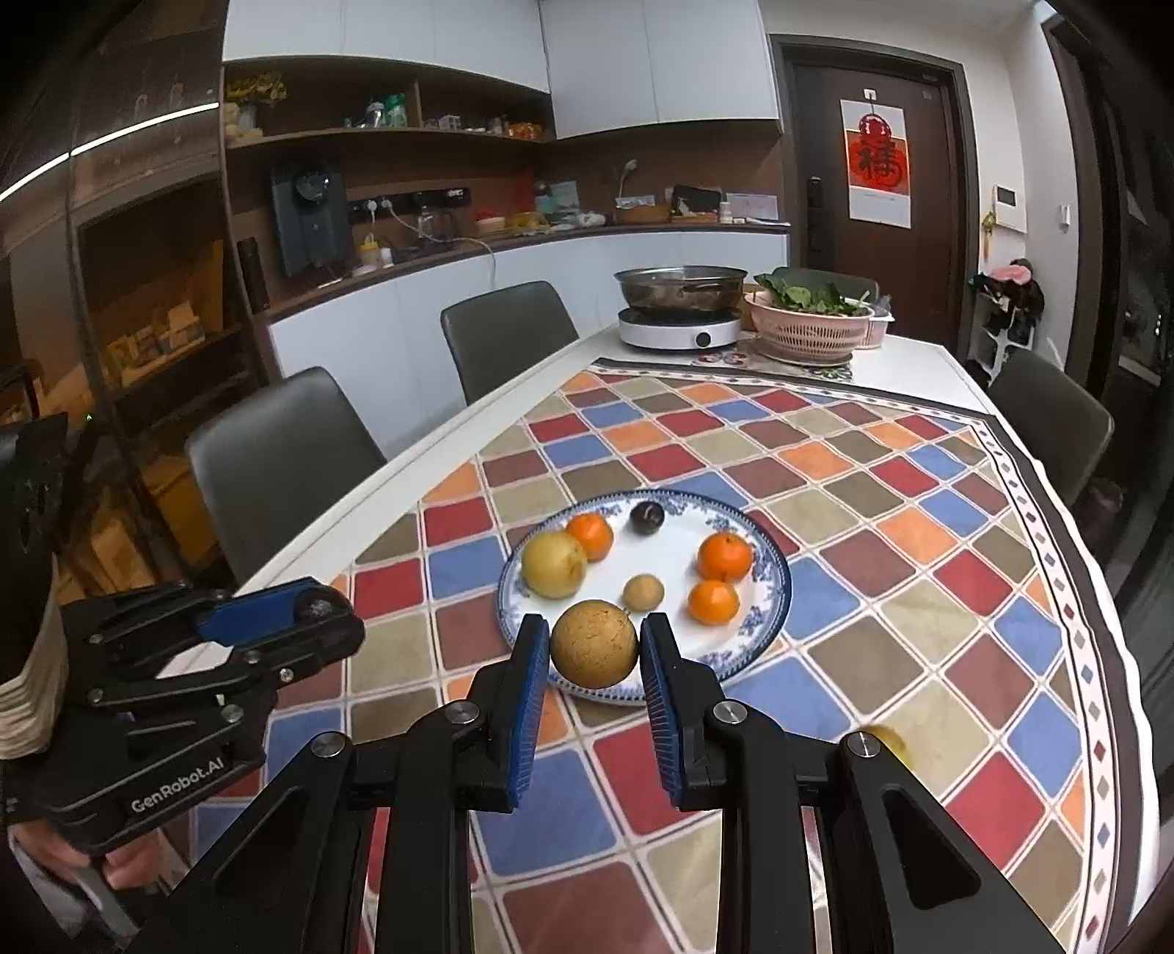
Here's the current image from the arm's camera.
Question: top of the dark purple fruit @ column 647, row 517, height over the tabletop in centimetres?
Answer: 2.6cm

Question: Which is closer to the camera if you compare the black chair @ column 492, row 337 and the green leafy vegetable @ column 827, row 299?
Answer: the green leafy vegetable

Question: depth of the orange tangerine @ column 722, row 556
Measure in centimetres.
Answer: 31.7cm

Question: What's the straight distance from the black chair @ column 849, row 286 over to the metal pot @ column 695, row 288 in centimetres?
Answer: 74.8cm

